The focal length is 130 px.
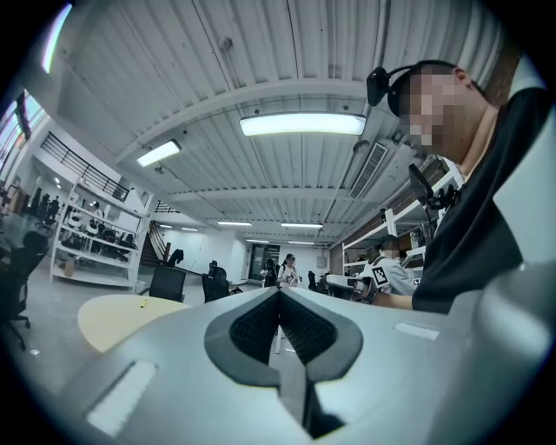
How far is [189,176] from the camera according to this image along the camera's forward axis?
258.4 cm

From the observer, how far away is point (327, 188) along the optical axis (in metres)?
2.572

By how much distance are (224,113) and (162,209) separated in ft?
21.980

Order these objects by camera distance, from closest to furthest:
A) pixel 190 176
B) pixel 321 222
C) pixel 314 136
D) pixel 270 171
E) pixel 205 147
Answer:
1. pixel 314 136
2. pixel 205 147
3. pixel 270 171
4. pixel 190 176
5. pixel 321 222

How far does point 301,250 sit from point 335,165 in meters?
3.944

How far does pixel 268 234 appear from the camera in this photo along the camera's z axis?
5267 mm

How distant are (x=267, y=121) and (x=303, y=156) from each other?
3.199ft

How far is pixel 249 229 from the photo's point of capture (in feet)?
17.333

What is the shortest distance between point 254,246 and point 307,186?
3.897 m

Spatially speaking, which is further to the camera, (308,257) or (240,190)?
(308,257)

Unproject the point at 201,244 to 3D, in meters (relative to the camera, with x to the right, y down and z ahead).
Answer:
(-3.273, 1.022, 5.148)

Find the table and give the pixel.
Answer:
[109, 317]

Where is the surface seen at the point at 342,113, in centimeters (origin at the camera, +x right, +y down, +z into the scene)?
(58.9, -96.7, 90.4)

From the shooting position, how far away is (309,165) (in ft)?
6.738

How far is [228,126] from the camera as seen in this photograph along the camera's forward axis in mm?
1480

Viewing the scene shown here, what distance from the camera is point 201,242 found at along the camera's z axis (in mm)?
5173

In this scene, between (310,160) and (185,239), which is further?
(185,239)

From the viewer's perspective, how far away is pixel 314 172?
7.207 ft
